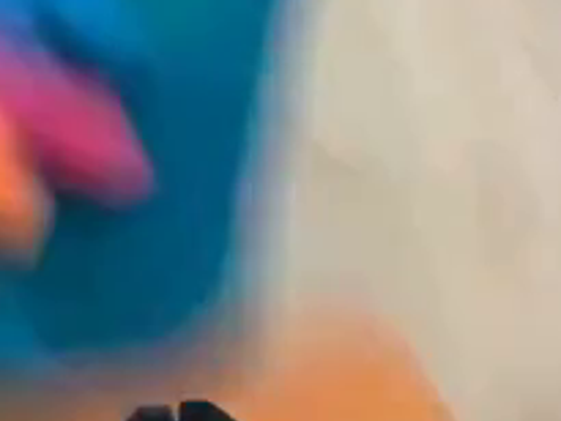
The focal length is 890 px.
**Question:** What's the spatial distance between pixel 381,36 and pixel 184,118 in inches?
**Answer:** 4.2

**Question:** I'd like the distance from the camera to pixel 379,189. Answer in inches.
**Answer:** 10.5

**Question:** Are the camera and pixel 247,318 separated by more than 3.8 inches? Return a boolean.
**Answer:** true

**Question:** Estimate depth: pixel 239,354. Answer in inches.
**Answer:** 8.8

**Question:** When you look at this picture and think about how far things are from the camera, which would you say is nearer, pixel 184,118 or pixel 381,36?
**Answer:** pixel 184,118

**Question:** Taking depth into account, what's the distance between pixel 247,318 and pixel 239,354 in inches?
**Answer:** 0.4

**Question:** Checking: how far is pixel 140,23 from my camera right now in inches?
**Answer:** 8.6

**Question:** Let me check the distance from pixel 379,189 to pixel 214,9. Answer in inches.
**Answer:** 3.3

